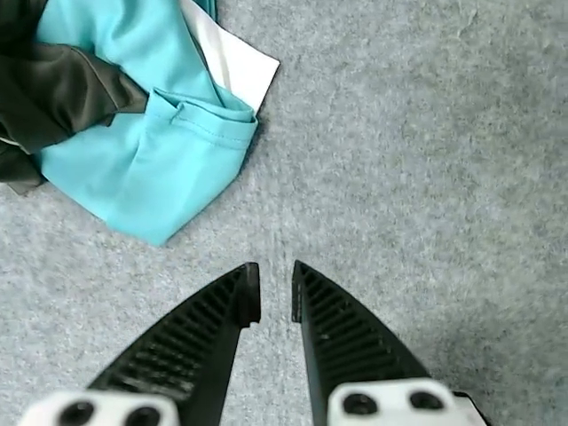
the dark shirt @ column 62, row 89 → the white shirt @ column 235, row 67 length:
107mm
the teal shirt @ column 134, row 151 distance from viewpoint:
273mm
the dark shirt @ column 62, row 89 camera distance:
241mm
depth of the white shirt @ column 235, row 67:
271mm
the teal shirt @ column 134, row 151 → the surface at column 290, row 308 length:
151mm
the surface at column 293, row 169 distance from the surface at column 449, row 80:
109mm
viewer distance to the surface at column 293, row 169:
269mm
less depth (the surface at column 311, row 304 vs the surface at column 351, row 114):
the surface at column 311, row 304
